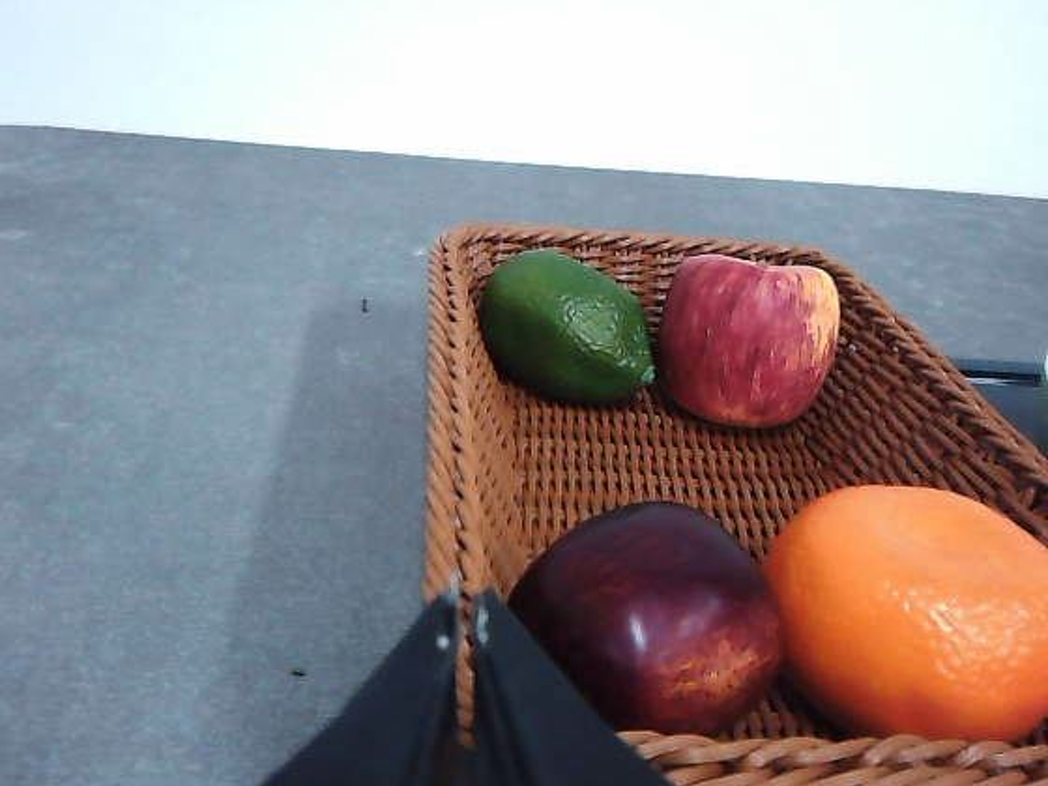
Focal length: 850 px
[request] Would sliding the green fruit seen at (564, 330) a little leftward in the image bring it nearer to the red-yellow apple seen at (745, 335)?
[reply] no
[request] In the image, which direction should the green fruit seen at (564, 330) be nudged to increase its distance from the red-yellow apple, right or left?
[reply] left
